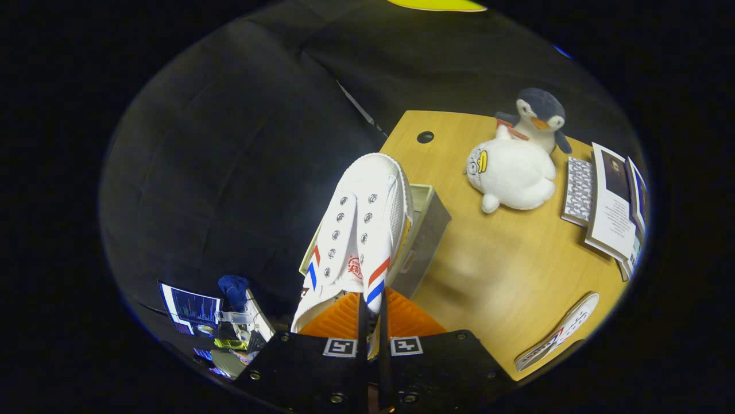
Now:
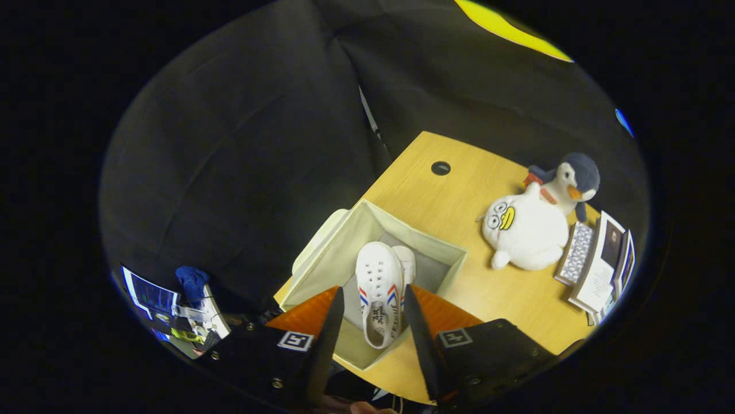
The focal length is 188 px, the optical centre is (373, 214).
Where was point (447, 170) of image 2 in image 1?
[431, 137]
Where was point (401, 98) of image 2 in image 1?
[378, 88]
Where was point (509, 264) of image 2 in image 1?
[501, 207]
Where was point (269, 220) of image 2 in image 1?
[294, 218]
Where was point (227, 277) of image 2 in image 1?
[266, 278]
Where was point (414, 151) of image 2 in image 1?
[401, 129]
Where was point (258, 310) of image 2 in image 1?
hidden
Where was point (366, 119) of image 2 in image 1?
[359, 115]
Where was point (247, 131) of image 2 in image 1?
[256, 146]
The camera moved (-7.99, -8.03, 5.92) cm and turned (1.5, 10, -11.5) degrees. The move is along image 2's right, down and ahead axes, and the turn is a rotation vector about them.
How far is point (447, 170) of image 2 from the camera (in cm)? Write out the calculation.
Match in image 1: (431, 137)
Lens distortion: too large to triangulate
Estimated depth ≈ 51.6 cm
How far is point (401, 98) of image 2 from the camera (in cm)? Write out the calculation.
Match in image 1: (378, 88)
Lens distortion: too large to triangulate
Estimated depth ≈ 60.4 cm
